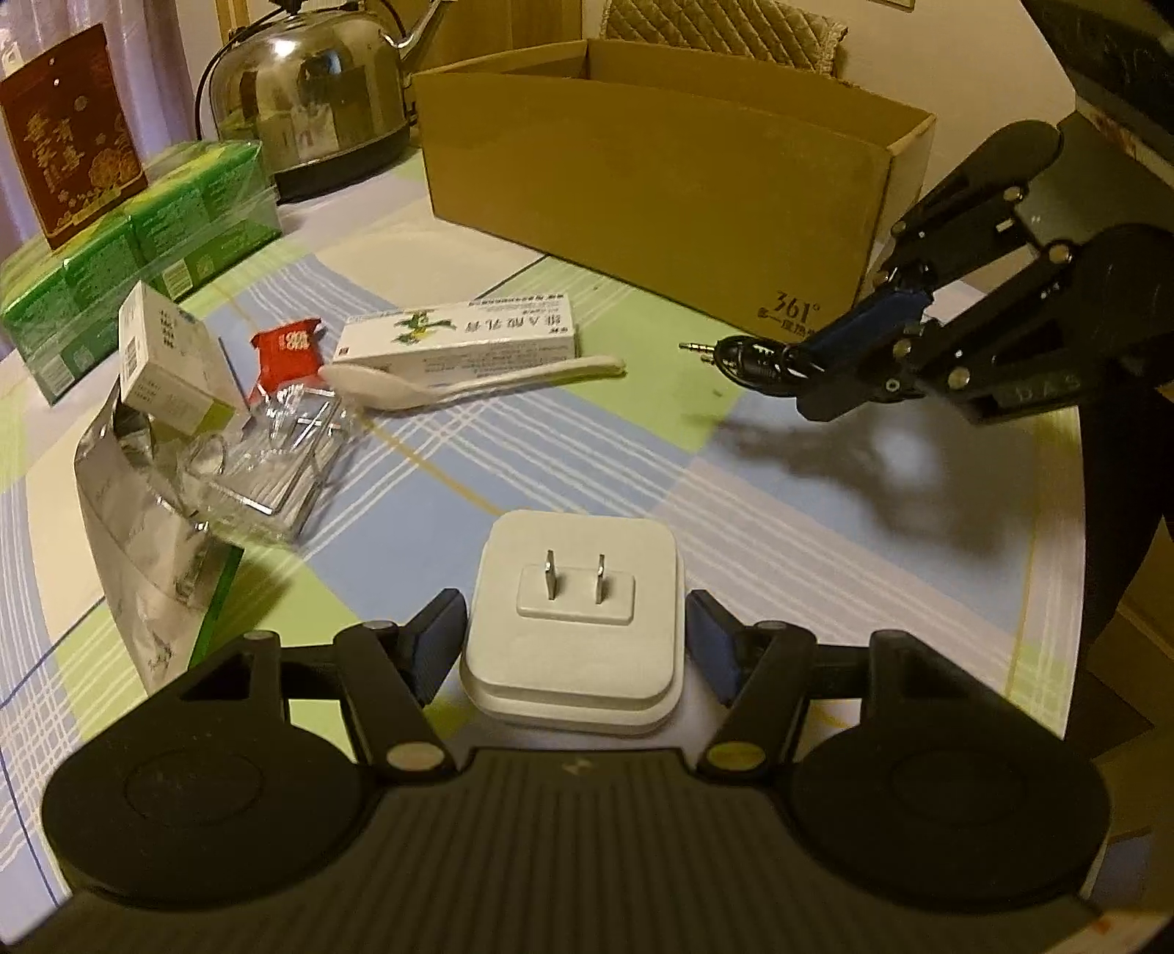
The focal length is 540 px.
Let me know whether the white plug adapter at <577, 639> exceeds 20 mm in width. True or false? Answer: true
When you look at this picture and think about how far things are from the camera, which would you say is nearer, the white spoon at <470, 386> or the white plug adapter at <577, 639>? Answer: white plug adapter
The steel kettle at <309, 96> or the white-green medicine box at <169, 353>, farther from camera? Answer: steel kettle
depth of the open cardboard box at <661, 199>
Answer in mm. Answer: 259
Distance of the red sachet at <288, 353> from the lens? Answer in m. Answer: 0.248
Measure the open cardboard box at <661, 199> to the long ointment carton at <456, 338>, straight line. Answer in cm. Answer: 13.1
